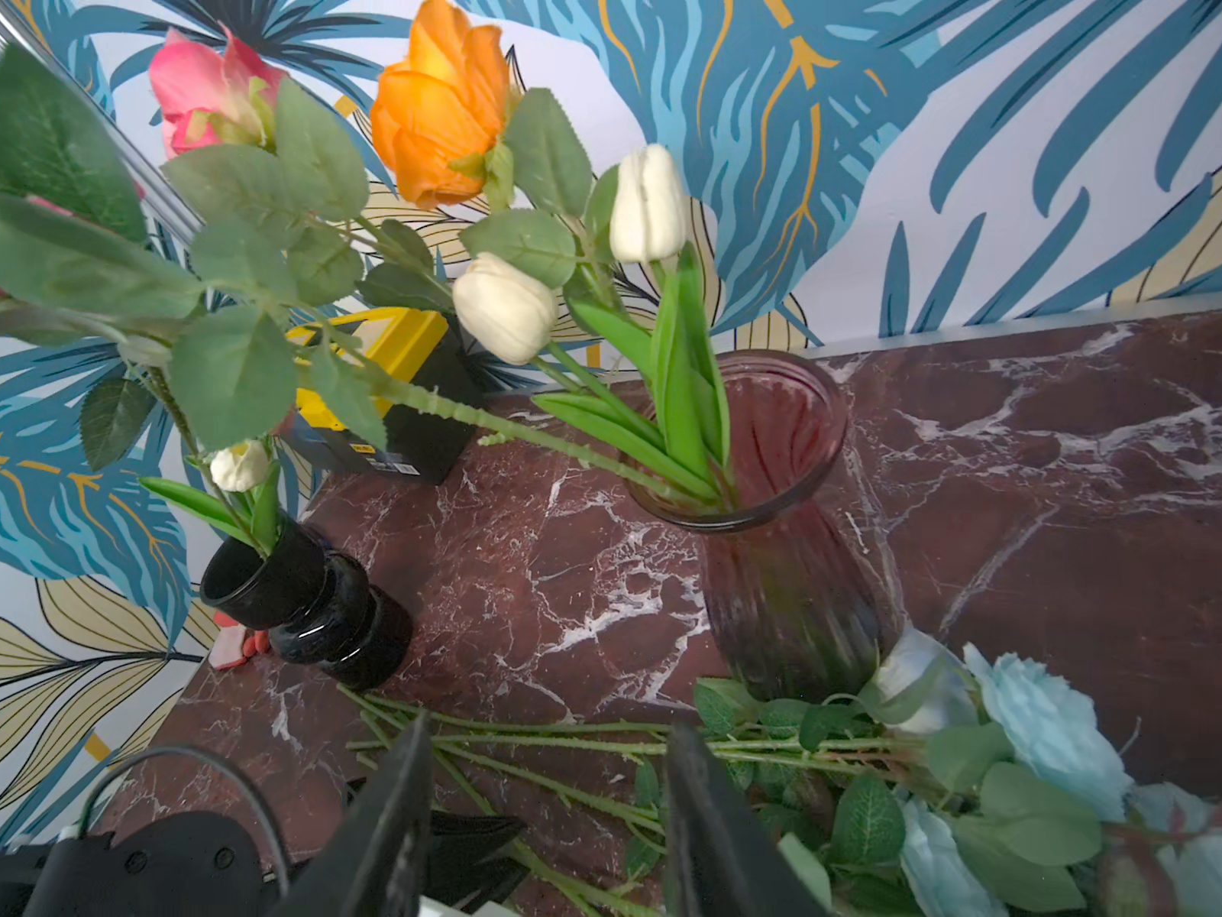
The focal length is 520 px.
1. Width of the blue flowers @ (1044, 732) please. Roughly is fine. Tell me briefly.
Just about 4 centimeters.
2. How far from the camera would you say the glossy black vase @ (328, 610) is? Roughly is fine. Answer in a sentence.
The camera is 48 centimeters from the glossy black vase @ (328, 610).
